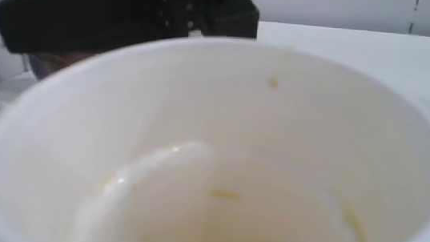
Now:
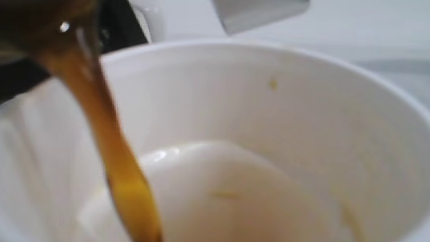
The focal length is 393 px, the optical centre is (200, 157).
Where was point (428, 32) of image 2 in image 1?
out of view
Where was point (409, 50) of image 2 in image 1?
out of view
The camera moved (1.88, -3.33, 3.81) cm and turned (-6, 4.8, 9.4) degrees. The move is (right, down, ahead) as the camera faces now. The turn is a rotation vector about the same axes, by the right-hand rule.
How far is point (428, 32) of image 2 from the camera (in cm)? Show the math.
Same point in image 1: out of view, so can't triangulate
Depth ≈ 35.3 cm
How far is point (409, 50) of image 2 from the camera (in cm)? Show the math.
Same point in image 1: out of view, so can't triangulate
Depth ≈ 33.3 cm
